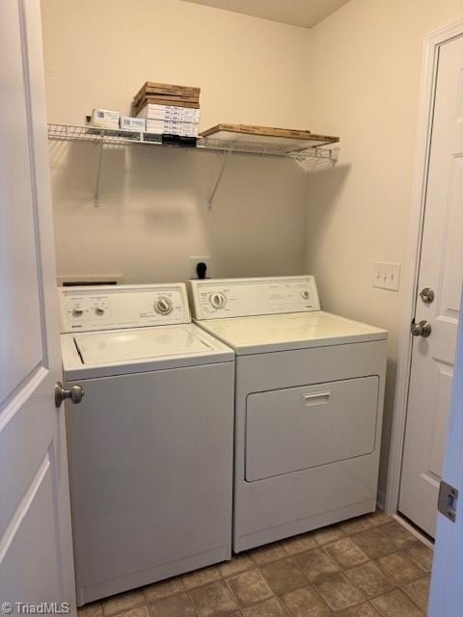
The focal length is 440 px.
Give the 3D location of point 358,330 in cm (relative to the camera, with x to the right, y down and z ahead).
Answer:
(57, 10, 200)

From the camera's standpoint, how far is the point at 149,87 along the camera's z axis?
6.37 ft

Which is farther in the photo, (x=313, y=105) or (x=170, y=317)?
(x=313, y=105)

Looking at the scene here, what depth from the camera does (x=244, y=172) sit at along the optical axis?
2.51 metres

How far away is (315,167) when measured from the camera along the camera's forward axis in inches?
101

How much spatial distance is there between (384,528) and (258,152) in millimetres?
2018

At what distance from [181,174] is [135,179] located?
25 centimetres

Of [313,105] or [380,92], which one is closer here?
[380,92]

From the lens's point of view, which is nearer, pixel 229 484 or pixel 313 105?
pixel 229 484

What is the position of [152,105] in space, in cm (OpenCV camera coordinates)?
(-35, -90, 196)

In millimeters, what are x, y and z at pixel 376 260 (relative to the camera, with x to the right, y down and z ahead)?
(701, -231, 2141)

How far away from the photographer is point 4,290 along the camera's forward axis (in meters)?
0.78

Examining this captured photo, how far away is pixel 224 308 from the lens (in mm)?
2219

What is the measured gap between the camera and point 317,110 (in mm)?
2514

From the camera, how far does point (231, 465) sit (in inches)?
68.6

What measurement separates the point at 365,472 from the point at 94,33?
2411 millimetres

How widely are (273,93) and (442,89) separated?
3.35ft

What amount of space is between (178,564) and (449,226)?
170 cm

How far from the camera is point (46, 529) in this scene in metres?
1.04

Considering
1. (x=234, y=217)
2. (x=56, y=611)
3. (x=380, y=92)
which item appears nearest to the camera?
(x=56, y=611)

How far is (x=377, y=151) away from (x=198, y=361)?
1.32 m

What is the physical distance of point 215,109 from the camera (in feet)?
7.76

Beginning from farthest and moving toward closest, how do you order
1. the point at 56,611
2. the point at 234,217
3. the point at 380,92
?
the point at 234,217 > the point at 380,92 > the point at 56,611
